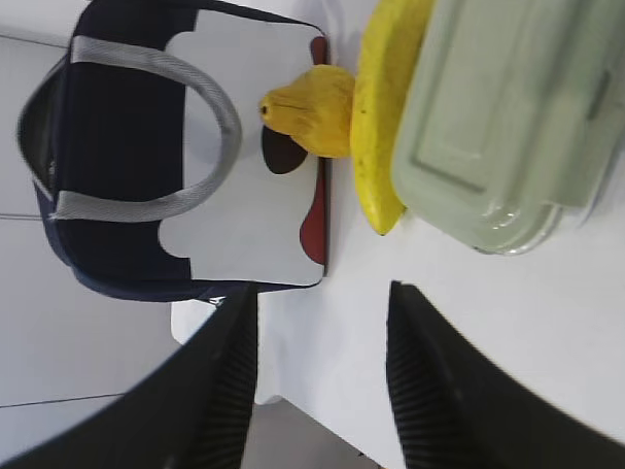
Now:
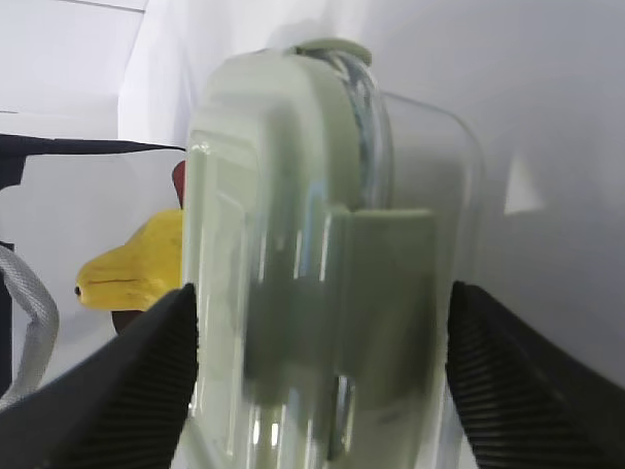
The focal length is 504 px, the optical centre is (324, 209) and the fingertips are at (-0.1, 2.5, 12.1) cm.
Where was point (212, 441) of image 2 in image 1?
[449, 159]
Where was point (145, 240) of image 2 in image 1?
[313, 82]
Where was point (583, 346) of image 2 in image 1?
out of view
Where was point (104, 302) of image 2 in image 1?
[280, 123]
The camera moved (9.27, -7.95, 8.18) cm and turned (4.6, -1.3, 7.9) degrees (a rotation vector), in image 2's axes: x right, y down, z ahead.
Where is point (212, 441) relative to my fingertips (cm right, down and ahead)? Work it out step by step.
In image 1: (449, 159)
Lens distortion: small
Corrected for the turn = (449, 159) rotated by (-4.6, 1.3, -7.9) degrees = (455, 182)
Disparity in y = 182 − 441 = -259 px
Pixels from centre = 182 − 209 = -27 px
Depth = (focal length × move down − pixels from centre × move ahead) / disparity = (504 × (-7.95) − (-27) × 8.18) / (-259) = (-4006.8 − (-220.86)) / (-259) = -3785.94 / (-259) = 14.6 cm
Right of the camera = (x − centre x) × depth / focal length = (212 − 324) × 14.6 / 504 = -3.2 cm
Down from the camera = (y − centre y) × depth / focal length = (441 − 209) × 14.6 / 504 = 6.7 cm
From the fingertips = (right, down, depth) − fingertips = (-3.2, 6.7, 14.6) − (-0.1, 2.5, 12.1) = (-3.1, 4.2, 2.5) cm
Between the fingers? no
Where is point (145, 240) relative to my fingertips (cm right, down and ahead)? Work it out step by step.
In image 1: (313, 82)
Lens distortion: small
Corrected for the turn = (313, 82) rotated by (-4.6, 1.3, -7.9) degrees = (310, 126)
Disparity in x = 310 − 145 = 165 px
Pixels from centre = 310 − 324 = -14 px
Depth = (focal length × move right − pixels from centre × move ahead) / disparity = (504 × 9.27 − (-14) × 8.18) / 165 = (4672.08 − (-114.52)) / 165 = 4786.6 / 165 = 29.0 cm
Right of the camera = (x − centre x) × depth / focal length = (145 − 324) × 29.0 / 504 = -10.3 cm
Down from the camera = (y − centre y) × depth / focal length = (240 − 209) × 29.0 / 504 = 1.8 cm
From the fingertips = (right, down, depth) − fingertips = (-10.3, 1.8, 29.0) − (-0.1, 2.5, 12.1) = (-10.2, -0.7, 16.9) cm
Between the fingers? no
